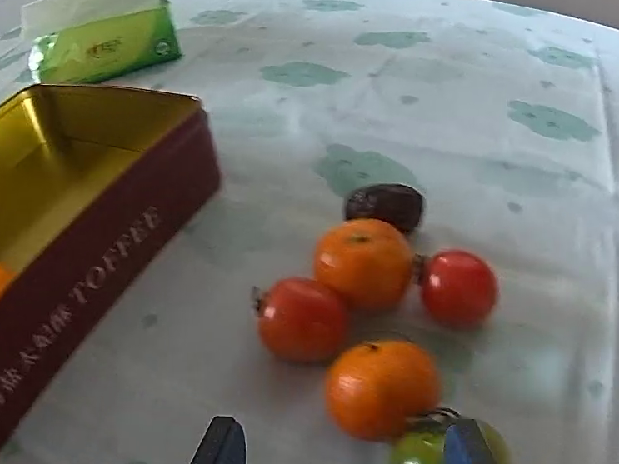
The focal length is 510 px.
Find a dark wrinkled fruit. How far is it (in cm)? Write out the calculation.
Pixel: (396, 204)
Endpoints: (349, 195), (422, 213)
Apparent size = sqrt((422 - 349)**2 + (213 - 195)**2) = 75 px
True size ~ 3.3 cm
Distance from the camera = focal length * true size / apparent size = 510 * 3.3 / 75 = 22.4 cm
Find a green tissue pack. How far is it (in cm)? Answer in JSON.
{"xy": [96, 31], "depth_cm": 36.2}
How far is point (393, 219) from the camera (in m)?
0.22
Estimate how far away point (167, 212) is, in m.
0.24
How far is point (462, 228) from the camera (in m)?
0.25
